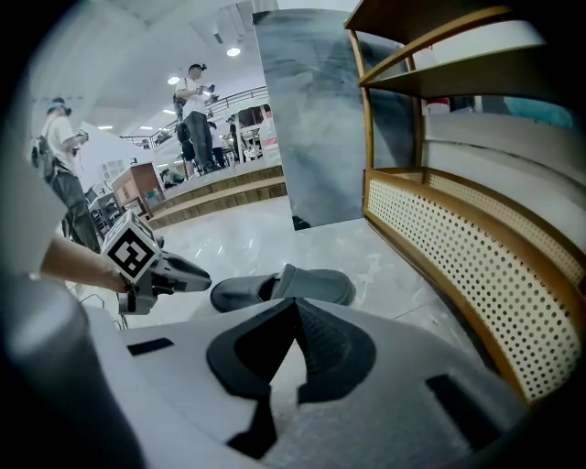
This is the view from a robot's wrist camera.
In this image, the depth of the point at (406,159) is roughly 40.6 cm.
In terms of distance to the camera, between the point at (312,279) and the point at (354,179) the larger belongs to the point at (354,179).
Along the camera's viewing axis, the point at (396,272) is 27.9 cm out.
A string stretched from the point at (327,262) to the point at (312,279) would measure 11.2 cm.
